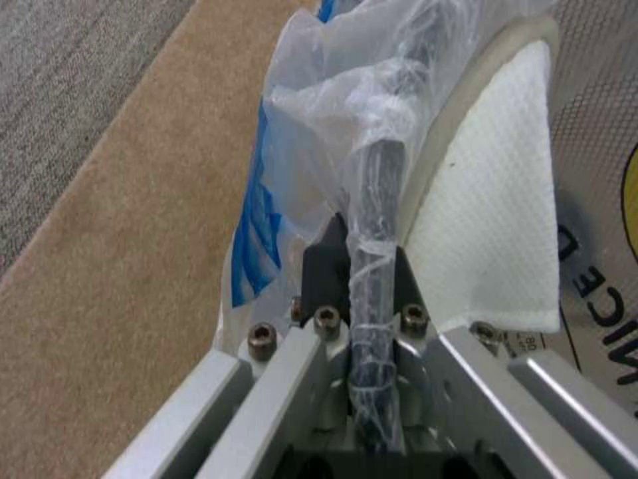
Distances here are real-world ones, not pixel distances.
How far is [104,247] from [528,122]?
394mm

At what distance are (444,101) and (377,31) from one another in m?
0.03

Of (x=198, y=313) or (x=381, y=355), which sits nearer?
(x=381, y=355)

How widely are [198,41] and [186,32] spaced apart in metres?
0.02

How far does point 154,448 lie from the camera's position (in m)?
0.06

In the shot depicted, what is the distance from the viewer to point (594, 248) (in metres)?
0.20

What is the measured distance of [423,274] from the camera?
163mm

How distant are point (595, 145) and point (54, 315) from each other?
457 millimetres

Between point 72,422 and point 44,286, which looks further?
point 44,286

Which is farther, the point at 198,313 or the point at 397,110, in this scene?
the point at 198,313

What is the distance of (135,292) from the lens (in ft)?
1.13

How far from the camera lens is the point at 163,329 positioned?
1.110 feet

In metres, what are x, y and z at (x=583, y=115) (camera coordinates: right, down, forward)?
(0.147, -0.053, 0.181)

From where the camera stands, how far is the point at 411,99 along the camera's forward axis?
107 mm

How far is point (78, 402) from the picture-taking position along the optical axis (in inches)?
11.95

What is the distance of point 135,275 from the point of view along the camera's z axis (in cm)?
35.1

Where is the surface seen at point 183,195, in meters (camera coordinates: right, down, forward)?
(-0.165, -0.042, 0.392)

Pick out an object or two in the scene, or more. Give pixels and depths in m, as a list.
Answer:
- slipper (491, 226): 0.153 m
